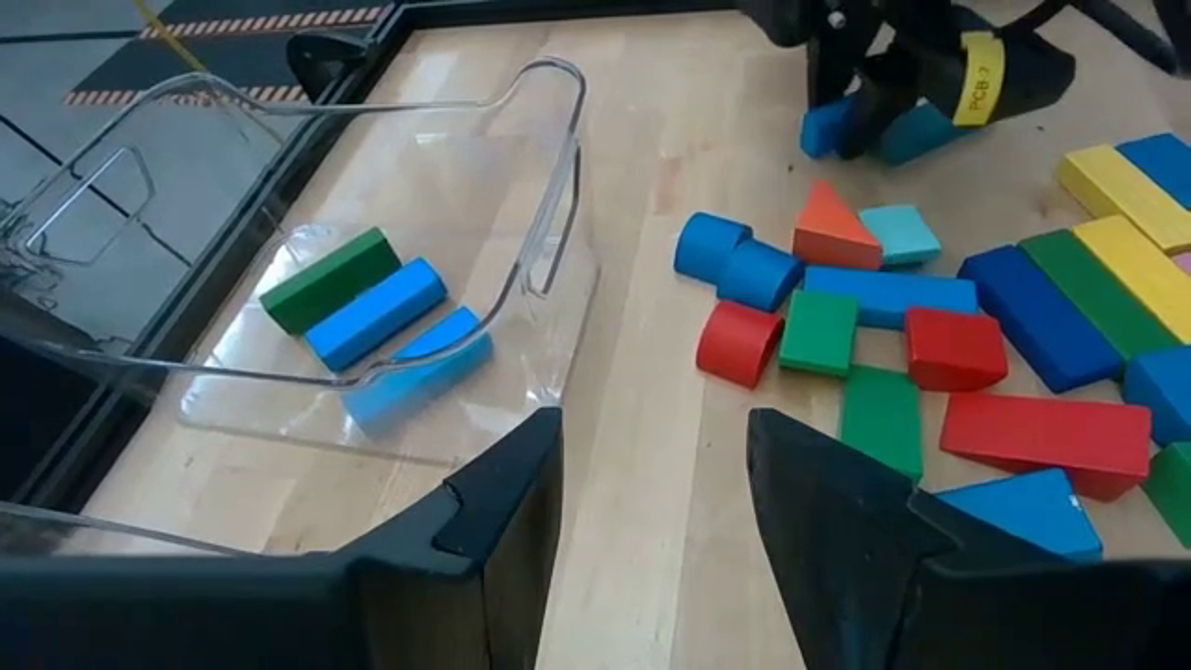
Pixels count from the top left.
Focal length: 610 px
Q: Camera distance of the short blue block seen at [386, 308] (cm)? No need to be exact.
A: 32 centimeters.
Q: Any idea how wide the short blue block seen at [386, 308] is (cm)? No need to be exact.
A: 3 centimeters.
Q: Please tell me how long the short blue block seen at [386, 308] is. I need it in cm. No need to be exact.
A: 7 centimeters.
